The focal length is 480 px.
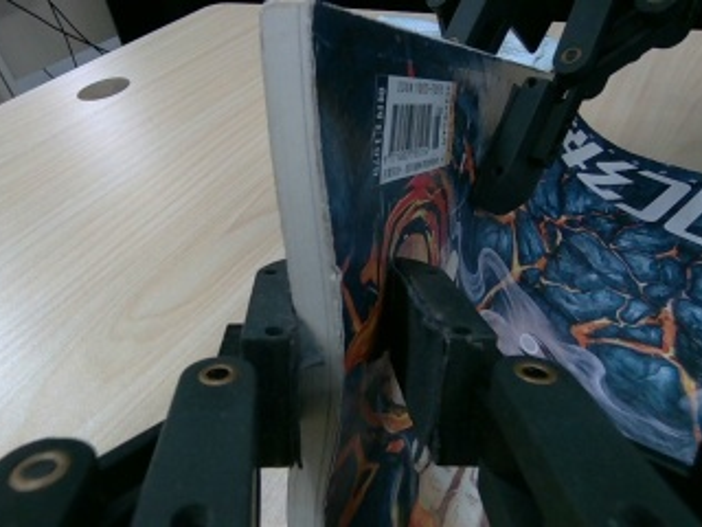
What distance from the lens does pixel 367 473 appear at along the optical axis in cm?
9.8

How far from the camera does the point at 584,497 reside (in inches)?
2.01

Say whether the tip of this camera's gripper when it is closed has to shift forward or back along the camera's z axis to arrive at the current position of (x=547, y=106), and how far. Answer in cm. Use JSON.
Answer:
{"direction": "forward", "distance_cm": 3.0}

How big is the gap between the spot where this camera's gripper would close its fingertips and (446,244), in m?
0.058

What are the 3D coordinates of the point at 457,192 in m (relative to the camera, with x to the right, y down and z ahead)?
(0.034, -0.023, 0.159)

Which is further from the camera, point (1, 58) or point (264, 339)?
point (1, 58)

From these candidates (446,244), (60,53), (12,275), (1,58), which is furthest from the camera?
(60,53)

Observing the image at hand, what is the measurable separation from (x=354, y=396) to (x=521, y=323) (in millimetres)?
130

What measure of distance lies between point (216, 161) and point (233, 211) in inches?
2.45

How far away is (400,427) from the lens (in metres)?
0.111

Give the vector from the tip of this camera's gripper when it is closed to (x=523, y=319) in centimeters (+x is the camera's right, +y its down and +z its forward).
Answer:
(7.0, 1.5, 8.8)

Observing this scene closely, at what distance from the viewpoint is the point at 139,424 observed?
175mm

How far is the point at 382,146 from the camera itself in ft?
0.300

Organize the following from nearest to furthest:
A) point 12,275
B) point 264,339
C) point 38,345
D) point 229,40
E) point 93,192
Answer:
1. point 264,339
2. point 38,345
3. point 12,275
4. point 93,192
5. point 229,40

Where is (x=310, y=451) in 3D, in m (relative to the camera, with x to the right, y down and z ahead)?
(-0.007, 0.034, 0.085)

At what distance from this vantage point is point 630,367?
0.616 ft

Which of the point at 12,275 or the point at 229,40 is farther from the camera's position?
the point at 229,40

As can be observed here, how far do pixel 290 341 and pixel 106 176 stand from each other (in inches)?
11.64

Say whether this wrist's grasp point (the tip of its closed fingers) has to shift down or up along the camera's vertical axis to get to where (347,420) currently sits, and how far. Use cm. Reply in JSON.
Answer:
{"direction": "down", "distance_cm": 2.1}

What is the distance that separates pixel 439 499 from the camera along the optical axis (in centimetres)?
13.9

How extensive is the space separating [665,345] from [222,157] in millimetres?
265

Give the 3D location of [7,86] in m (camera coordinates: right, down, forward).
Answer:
(-1.454, -0.750, 1.885)

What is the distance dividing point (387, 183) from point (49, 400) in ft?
0.571

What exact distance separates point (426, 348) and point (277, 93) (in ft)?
0.156

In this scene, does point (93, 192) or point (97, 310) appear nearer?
point (97, 310)

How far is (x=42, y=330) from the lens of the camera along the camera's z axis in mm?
213

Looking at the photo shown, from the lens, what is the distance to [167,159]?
32.4cm
